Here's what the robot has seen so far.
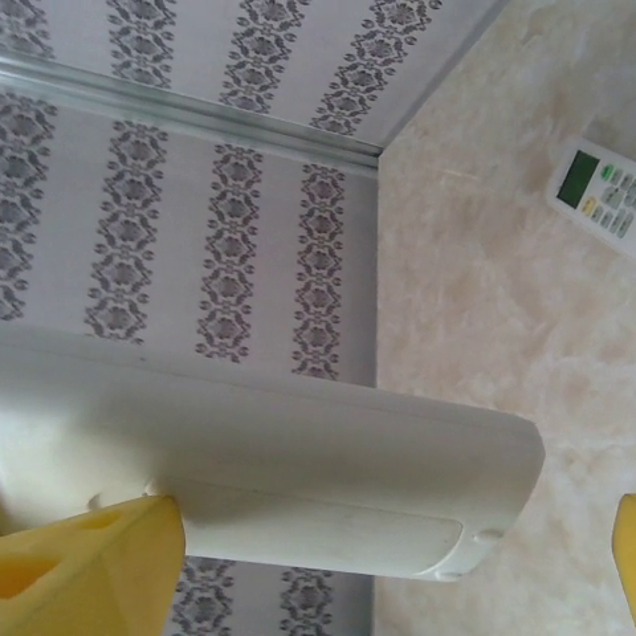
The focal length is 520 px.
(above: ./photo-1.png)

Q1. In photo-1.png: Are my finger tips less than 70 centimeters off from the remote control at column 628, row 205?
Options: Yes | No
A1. Yes

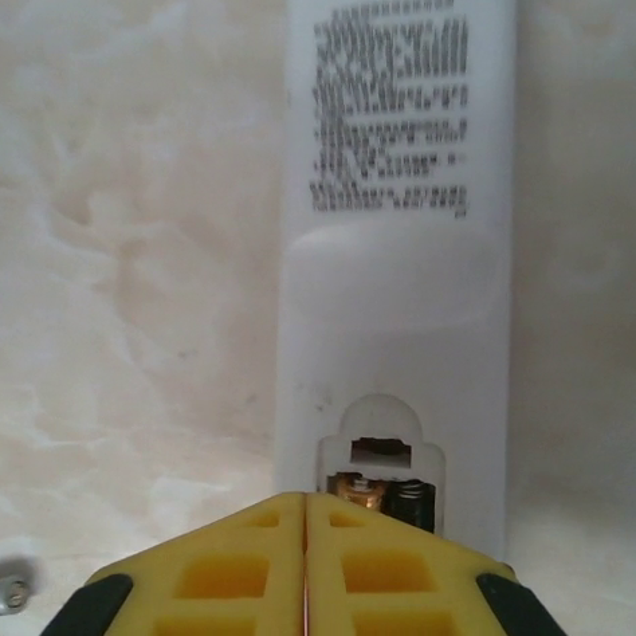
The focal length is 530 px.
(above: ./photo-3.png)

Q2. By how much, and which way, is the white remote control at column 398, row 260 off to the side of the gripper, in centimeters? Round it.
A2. right: 2 centimeters

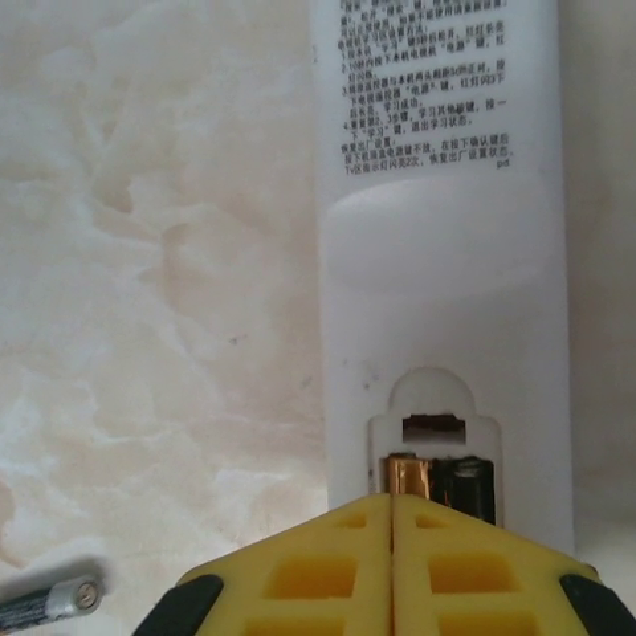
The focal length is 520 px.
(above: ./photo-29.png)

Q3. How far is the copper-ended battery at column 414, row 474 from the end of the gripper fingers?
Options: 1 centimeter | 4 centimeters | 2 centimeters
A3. 1 centimeter

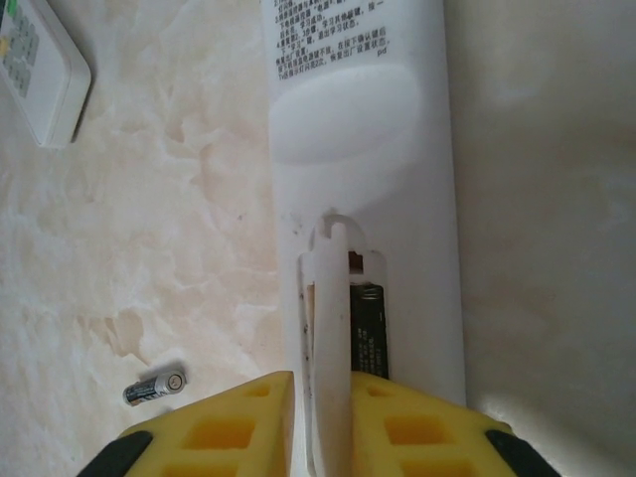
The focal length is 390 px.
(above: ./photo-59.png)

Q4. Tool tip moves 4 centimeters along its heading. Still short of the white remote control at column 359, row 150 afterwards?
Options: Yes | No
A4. No

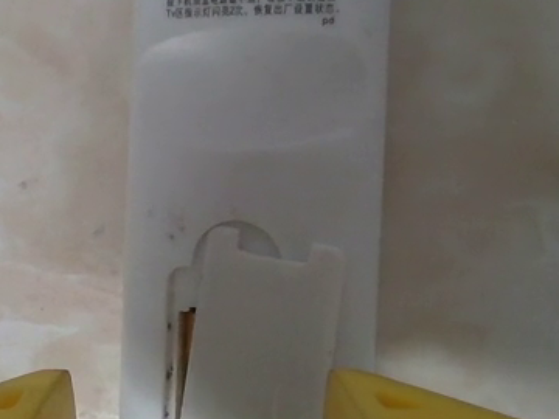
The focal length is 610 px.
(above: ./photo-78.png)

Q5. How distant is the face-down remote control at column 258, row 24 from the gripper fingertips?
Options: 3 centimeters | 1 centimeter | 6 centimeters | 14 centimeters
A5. 6 centimeters

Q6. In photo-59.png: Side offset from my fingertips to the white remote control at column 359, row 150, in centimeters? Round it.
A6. right: 1 centimeter

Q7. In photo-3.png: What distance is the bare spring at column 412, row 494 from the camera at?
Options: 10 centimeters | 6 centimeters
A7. 10 centimeters

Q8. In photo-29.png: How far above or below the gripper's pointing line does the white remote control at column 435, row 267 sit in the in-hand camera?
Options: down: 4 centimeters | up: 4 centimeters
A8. up: 4 centimeters

